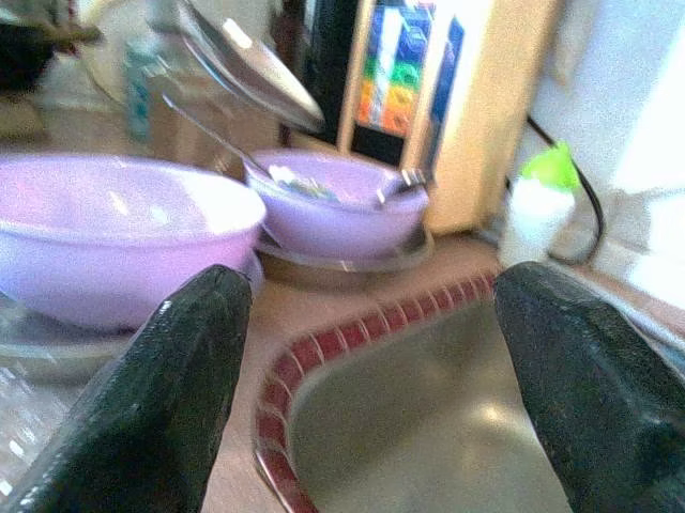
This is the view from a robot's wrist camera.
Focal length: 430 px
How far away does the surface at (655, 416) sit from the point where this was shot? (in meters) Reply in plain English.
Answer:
The surface at (655, 416) lies at roughly 0.055 meters from the camera.
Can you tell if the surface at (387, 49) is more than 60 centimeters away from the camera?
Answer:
no
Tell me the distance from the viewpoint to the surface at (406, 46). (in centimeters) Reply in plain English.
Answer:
The surface at (406, 46) has a depth from the camera of 37.3 centimeters.
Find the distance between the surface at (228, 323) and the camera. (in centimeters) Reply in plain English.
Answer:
The range from the camera to the surface at (228, 323) is 8.1 centimeters.
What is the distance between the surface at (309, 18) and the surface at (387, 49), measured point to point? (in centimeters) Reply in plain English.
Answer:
Straight-line distance, the surface at (309, 18) to the surface at (387, 49): 12.2 centimeters.
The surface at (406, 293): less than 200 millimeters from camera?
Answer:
no
